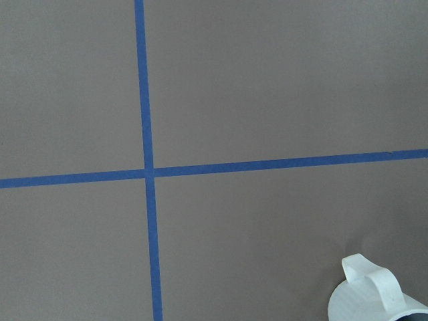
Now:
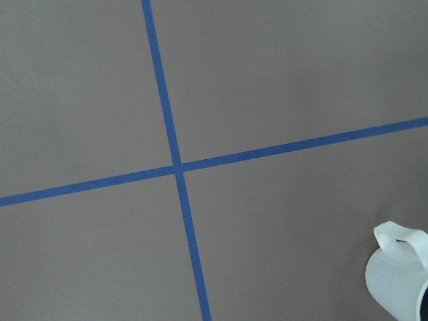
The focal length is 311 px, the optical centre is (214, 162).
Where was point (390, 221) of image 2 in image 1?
[359, 253]
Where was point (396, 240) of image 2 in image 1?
[362, 275]
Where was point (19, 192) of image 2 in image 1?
out of view
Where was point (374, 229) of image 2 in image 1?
[343, 259]
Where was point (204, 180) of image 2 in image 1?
[175, 188]
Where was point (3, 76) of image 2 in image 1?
out of view
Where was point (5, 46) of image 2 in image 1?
out of view
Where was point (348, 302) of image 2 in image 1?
out of view
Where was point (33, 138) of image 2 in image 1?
out of view
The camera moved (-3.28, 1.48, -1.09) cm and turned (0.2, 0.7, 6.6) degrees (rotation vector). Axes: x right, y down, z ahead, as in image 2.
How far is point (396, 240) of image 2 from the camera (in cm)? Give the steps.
In image 1: (362, 275)
Lens distortion: small
With the camera's turn undone = (362, 275) rotated by (-0.2, -0.7, -6.6) degrees = (370, 258)
Disparity in x = 370 - 396 = -26 px
Pixels from centre = 370 - 214 = 156 px
Depth = (focal length * move right - pixels from centre * move ahead) / disparity = (311 * (-3.28) - 156 * (-1.09)) / (-26) = (-1020.08 - (-170.04)) / (-26) = -850.04 / (-26) = 32.7 cm
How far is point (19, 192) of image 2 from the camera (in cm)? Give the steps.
In image 1: out of view, so can't triangulate
Estimated depth: about 35.2 cm
